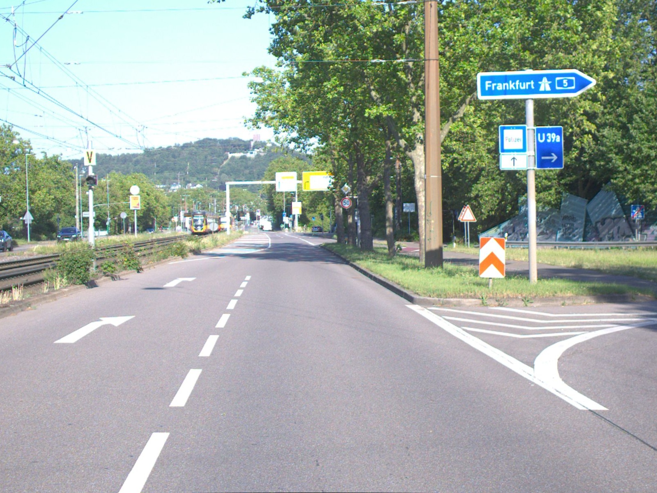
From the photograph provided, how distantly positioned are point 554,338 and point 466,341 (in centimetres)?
163

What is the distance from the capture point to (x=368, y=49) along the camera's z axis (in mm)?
48995

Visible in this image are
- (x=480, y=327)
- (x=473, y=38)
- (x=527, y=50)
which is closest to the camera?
(x=480, y=327)

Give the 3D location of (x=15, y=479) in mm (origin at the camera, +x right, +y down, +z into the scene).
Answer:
(-1914, 1416, 8577)

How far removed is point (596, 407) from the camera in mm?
12291

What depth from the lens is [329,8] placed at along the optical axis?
45.8 metres

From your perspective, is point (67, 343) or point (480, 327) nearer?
point (67, 343)

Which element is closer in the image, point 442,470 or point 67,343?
point 442,470

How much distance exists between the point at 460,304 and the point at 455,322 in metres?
4.03

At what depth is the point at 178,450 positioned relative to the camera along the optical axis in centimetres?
970

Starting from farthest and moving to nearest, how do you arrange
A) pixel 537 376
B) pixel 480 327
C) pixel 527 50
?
1. pixel 527 50
2. pixel 480 327
3. pixel 537 376

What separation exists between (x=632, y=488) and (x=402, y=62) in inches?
1603

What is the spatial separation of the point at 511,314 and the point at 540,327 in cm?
309

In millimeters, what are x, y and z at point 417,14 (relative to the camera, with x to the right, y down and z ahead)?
(2656, -6836, 41839)

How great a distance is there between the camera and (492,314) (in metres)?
24.7

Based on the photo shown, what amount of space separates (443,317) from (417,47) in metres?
22.9

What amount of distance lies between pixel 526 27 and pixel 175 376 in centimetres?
2924

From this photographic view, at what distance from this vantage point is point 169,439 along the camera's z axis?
33.2 ft

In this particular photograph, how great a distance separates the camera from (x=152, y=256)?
4331 centimetres

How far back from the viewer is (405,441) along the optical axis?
398 inches

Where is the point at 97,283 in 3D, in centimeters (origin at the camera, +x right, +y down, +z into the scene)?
(-528, 85, 3210)

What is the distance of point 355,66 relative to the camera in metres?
49.1

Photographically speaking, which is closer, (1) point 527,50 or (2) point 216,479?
(2) point 216,479
